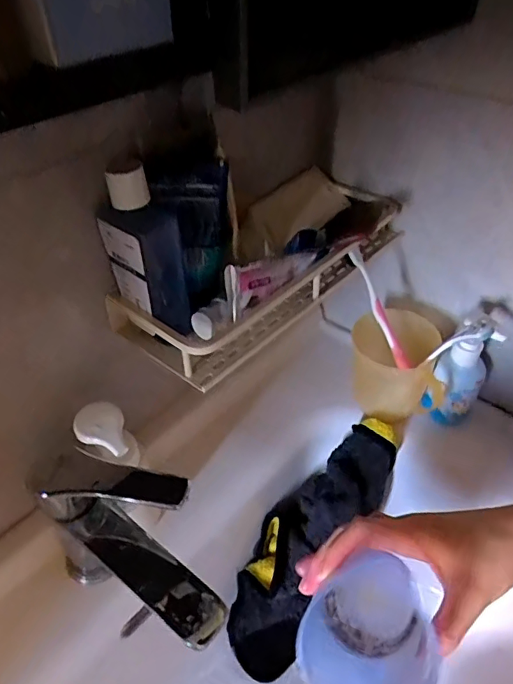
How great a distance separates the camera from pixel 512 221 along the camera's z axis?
0.462 m

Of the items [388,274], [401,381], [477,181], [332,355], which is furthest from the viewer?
[332,355]

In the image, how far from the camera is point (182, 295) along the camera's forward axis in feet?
1.373

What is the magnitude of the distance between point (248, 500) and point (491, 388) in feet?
0.984

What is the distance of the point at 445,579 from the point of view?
33.9 centimetres

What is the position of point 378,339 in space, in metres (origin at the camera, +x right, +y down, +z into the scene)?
(0.138, -0.003, 0.574)

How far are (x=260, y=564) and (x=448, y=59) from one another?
507mm

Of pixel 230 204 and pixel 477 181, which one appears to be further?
pixel 477 181

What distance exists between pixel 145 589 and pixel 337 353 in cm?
41.0

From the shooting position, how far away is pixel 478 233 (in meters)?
0.492

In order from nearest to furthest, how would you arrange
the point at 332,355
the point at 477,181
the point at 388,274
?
the point at 477,181 → the point at 388,274 → the point at 332,355

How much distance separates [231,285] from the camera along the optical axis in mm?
392

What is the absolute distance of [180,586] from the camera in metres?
0.343

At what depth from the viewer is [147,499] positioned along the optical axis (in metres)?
0.346

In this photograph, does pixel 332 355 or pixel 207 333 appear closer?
pixel 207 333

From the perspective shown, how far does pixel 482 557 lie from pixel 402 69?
15.67 inches

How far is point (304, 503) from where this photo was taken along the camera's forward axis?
56.7cm

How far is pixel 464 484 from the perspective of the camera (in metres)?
0.555

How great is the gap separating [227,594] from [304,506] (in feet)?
0.410

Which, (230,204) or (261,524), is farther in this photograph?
(261,524)

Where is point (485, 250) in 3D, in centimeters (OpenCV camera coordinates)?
(22.4, -9.0, 49.6)

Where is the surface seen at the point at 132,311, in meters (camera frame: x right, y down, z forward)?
(-0.100, -0.024, 0.408)

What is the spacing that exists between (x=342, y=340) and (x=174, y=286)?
0.329 m
